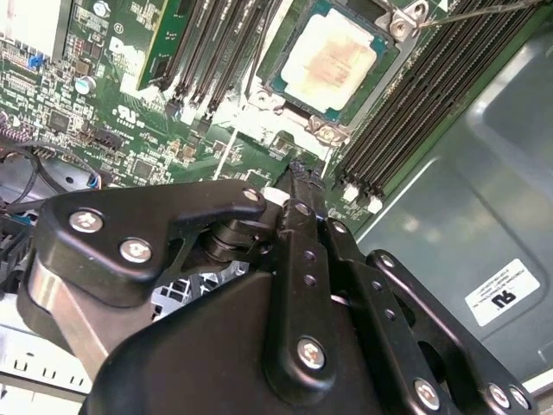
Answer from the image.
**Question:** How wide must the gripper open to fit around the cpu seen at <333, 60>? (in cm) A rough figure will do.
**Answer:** 4 cm

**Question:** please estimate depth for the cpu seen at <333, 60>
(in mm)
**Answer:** 189 mm

